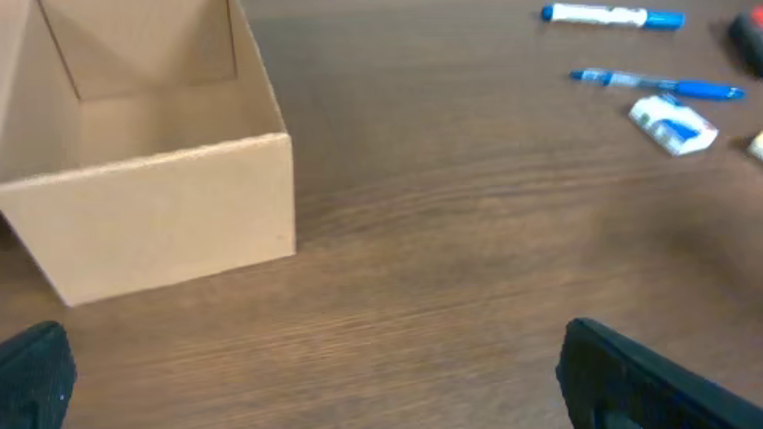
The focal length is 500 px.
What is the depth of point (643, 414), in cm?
7.2
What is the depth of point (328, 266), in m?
0.307
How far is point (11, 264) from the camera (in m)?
0.298
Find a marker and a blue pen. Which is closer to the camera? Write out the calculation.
Marker: pixel (666, 20), depth ≈ 50.4 cm
Blue pen: pixel (703, 90), depth ≈ 42.8 cm
Comparison: 42.8 < 50.4
Closer: blue pen
